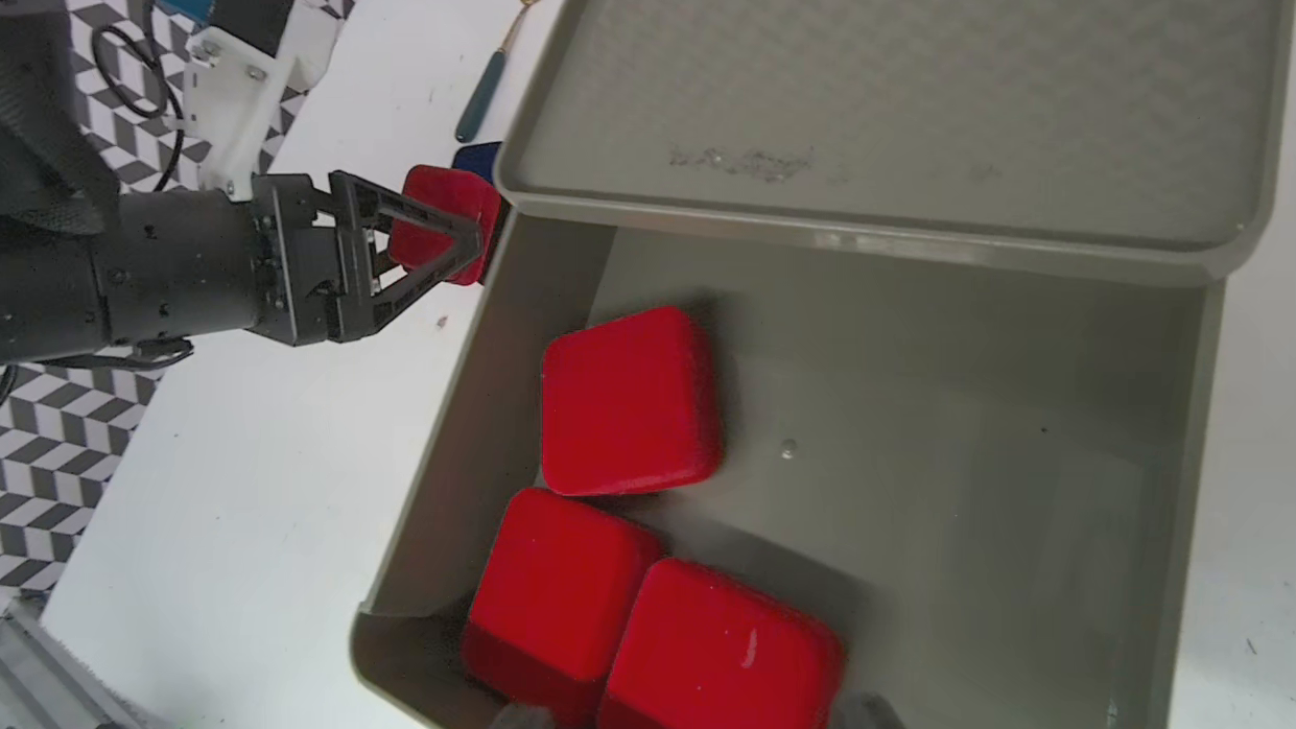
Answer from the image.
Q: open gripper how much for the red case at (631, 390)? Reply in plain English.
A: Somewhere near 5.8cm.
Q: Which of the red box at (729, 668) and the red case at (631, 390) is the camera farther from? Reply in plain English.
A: The red case is farther.
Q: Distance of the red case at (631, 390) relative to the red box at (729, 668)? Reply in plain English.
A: Around 8.0cm, point to point.
